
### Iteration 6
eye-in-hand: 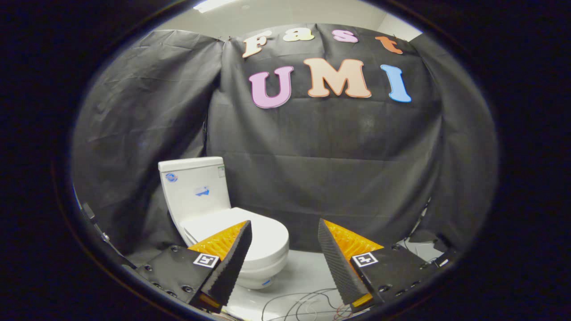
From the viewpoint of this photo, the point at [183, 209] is 18.3 inches away.
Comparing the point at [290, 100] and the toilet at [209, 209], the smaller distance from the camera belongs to the toilet at [209, 209].
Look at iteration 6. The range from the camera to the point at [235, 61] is 31.0 inches.
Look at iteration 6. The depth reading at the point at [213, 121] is 35.0 inches.

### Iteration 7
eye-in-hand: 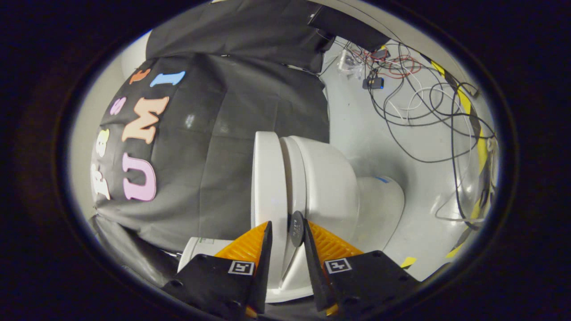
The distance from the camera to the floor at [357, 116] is 21.1 inches.
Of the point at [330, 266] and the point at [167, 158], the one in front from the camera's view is the point at [330, 266].

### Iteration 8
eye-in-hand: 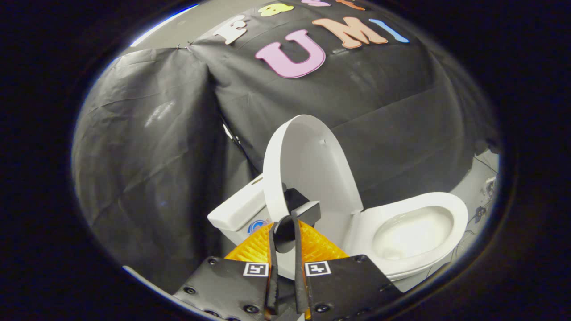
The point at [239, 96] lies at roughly 25.5 inches from the camera.
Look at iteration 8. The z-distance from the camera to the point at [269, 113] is 25.6 inches.
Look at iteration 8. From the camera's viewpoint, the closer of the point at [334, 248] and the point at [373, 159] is the point at [334, 248].
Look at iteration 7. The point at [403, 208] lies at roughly 11.2 inches from the camera.
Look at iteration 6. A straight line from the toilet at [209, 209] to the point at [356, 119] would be 34.2 inches long.
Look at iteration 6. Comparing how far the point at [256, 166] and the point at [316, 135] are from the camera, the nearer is the point at [316, 135].
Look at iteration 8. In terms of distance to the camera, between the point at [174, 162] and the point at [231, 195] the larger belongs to the point at [231, 195].
